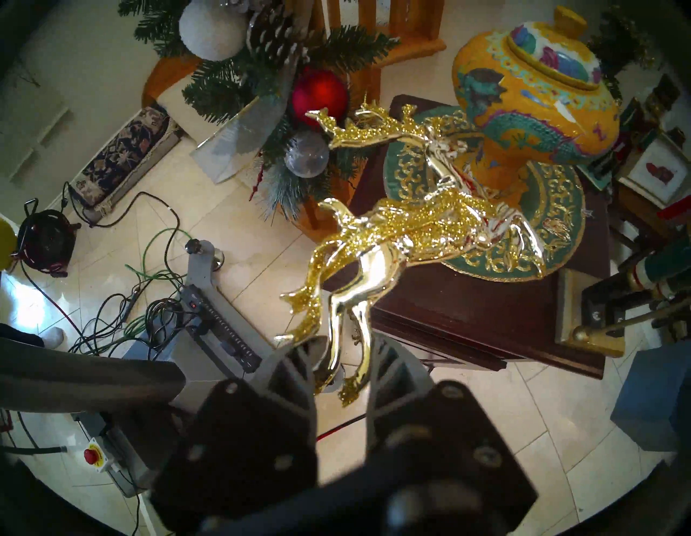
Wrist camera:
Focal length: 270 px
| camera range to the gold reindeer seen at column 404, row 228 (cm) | 11.1 |
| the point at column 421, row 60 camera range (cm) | 69.6 |
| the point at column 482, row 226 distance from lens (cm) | 11.5 |
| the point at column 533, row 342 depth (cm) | 24.6 |
